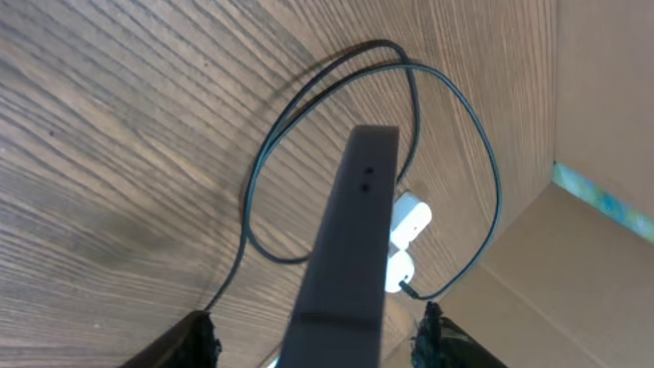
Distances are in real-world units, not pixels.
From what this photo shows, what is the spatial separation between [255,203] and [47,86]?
17.4 cm

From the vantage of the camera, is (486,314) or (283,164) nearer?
(283,164)

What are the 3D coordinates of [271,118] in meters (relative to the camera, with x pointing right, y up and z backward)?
(-0.040, 0.048, -0.312)

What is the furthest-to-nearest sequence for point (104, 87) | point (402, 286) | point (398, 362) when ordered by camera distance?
point (398, 362)
point (402, 286)
point (104, 87)

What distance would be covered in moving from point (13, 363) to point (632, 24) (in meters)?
0.605

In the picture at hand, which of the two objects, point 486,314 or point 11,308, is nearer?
point 11,308

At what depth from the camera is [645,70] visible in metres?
0.457

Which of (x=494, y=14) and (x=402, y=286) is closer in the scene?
(x=494, y=14)

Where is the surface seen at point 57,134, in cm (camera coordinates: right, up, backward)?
(-14.3, 2.7, -22.7)

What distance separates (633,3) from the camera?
405 mm

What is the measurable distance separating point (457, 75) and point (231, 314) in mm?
323

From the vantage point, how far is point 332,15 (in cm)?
29.3

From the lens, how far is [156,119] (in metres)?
0.258

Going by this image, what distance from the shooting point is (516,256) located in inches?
31.82

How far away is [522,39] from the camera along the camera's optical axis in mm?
466

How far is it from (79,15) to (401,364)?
784 millimetres

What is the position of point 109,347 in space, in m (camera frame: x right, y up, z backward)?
(-0.174, -0.131, -0.344)

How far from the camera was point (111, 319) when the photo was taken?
0.328m

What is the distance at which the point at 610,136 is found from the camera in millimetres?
596

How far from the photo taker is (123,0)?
8.28 inches

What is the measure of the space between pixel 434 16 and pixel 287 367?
0.346 meters

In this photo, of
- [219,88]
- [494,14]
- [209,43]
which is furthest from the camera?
[494,14]

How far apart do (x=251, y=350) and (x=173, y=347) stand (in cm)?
44.7
